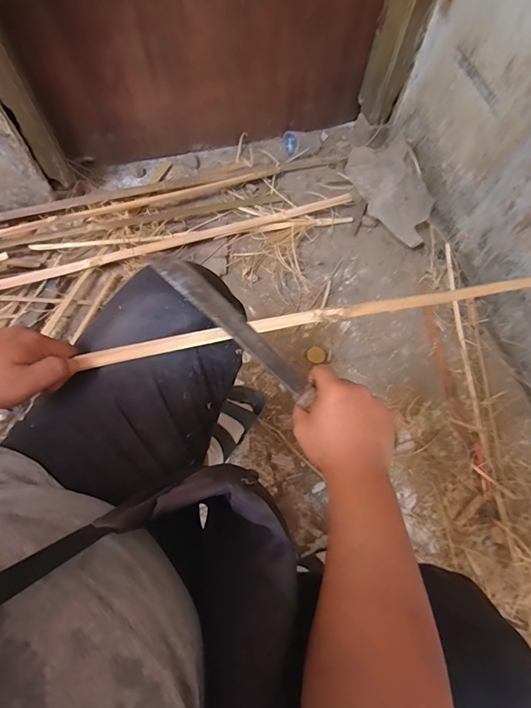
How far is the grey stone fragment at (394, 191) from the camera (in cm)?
99.1
